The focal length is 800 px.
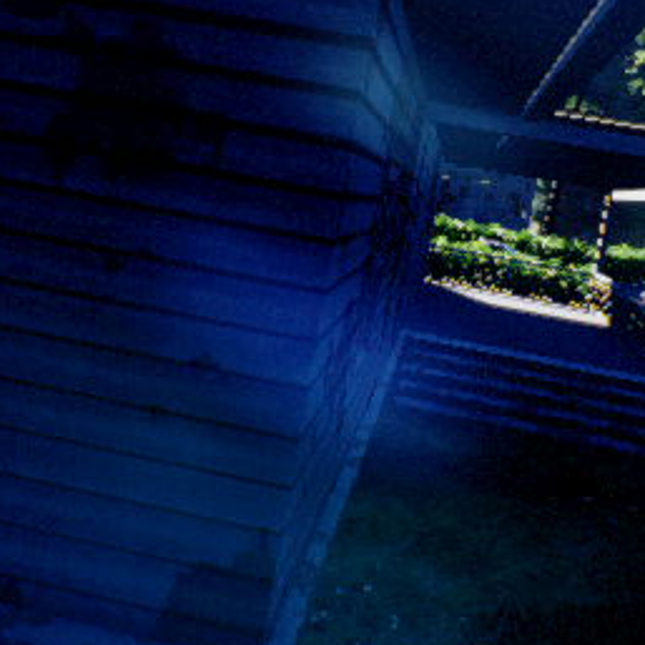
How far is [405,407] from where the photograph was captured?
1291 cm

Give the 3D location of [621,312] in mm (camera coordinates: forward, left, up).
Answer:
(18934, -7194, 293)

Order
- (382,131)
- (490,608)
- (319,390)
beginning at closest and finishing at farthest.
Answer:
1. (319,390)
2. (382,131)
3. (490,608)

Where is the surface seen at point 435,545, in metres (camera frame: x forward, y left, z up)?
(8.13, -1.13, -2.13)

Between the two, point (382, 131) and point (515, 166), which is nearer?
point (382, 131)

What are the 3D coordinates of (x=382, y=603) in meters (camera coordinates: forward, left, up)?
(6.90, -0.52, -2.24)

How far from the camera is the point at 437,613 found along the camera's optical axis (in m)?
6.88

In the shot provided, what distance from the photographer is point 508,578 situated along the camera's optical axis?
303 inches

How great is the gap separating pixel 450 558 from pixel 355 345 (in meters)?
3.12

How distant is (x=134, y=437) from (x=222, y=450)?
0.43m

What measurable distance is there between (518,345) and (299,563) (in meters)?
10.6

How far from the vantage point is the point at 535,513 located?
9392 mm

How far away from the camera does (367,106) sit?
391 cm

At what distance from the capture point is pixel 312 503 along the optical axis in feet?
16.4

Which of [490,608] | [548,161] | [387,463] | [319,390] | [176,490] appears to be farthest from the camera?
[548,161]

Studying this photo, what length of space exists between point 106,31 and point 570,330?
16.0 m

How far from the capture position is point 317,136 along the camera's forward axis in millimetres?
3641

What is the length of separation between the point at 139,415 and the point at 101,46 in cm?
176

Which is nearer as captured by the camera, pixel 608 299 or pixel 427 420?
pixel 427 420

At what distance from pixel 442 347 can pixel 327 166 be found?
410 inches

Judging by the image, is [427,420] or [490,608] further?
[427,420]

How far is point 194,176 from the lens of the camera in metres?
3.76

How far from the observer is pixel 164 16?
145 inches
